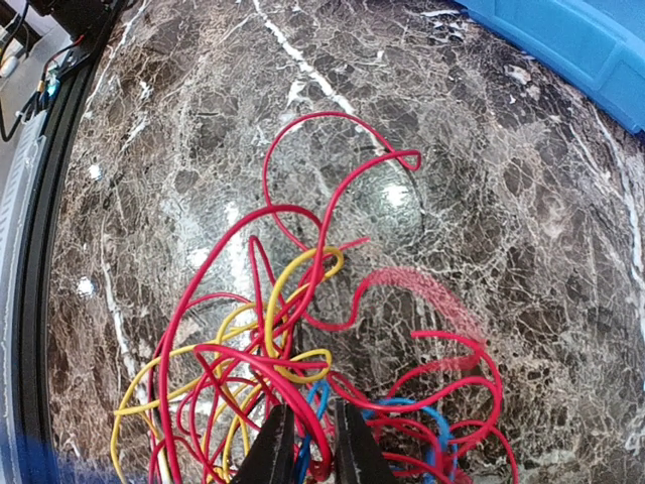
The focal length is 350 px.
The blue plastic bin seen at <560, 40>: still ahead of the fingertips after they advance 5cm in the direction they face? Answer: yep
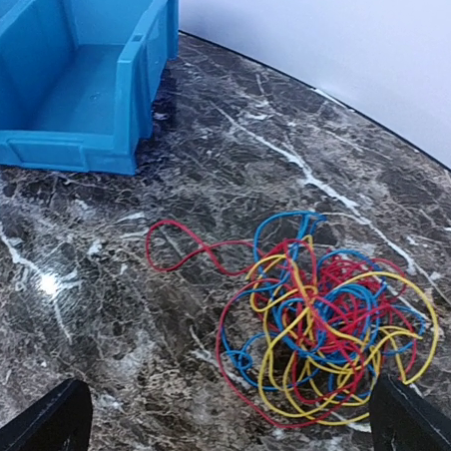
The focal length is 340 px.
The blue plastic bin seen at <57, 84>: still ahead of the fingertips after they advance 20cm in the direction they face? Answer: yep
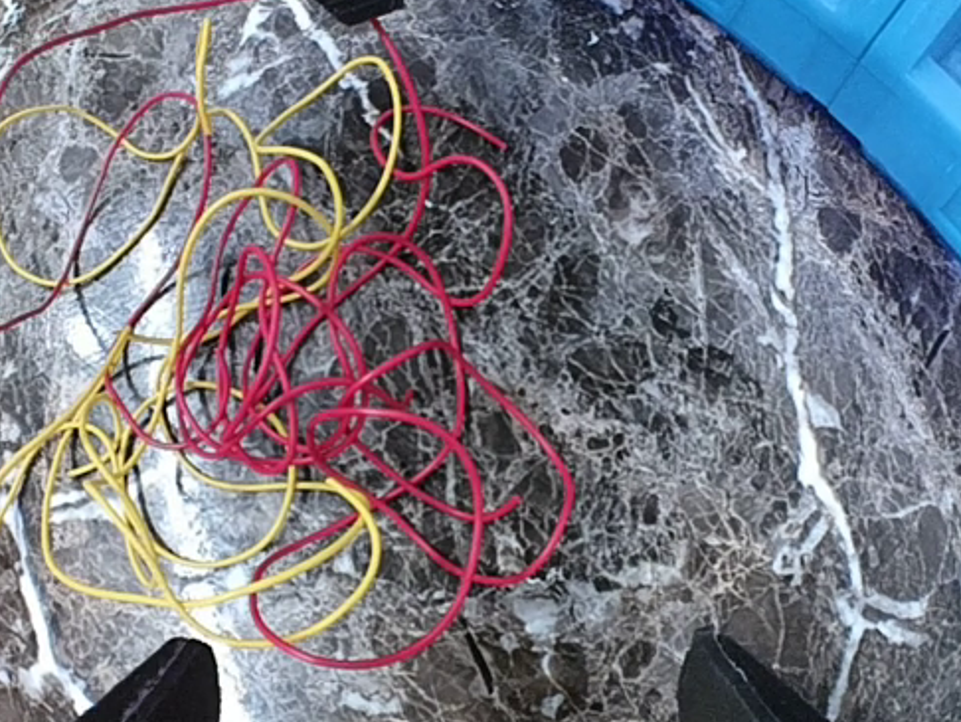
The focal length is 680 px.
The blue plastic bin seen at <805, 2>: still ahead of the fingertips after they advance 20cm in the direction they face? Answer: nope
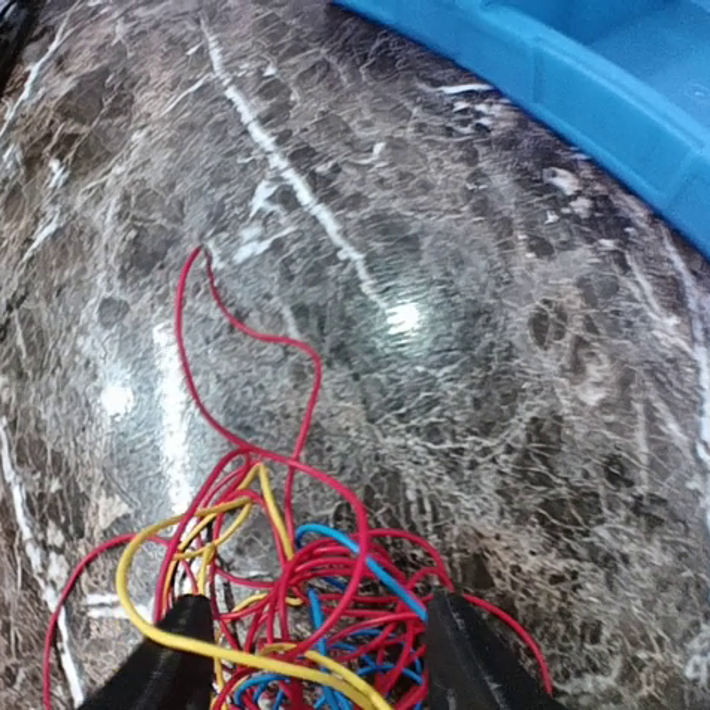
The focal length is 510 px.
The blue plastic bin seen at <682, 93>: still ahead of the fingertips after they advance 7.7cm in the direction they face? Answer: yep
